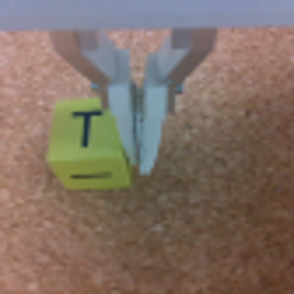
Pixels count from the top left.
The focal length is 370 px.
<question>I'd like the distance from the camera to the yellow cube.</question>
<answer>218mm</answer>
